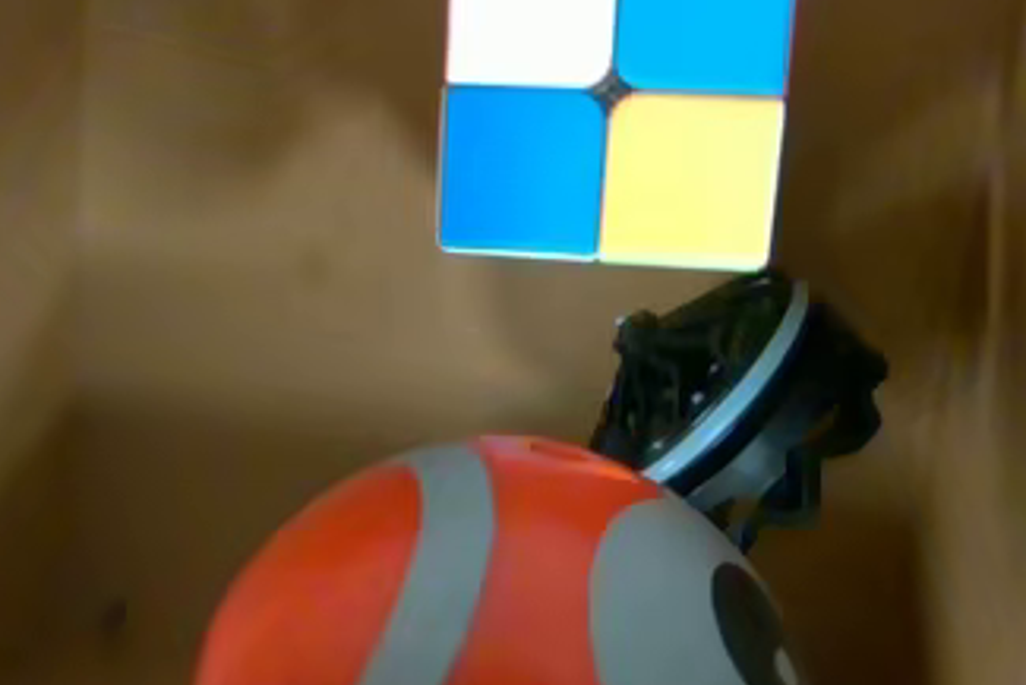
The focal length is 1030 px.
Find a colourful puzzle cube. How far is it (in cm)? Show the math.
Pixel: (623, 11)
Opposite edges: (448, 74), (785, 94)
Span in the image = √((785 − 448)² + (94 − 74)²) = 338 px
Physical span ≈ 4.9 cm
Depth = focal length × physical span / span in the image = 1030 × 4.9 / 338 = 14.9 cm
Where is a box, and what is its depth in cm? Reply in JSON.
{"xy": [55, 301], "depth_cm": 22.0}
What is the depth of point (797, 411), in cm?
16.1
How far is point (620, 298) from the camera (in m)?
0.207
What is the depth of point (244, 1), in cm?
20.9
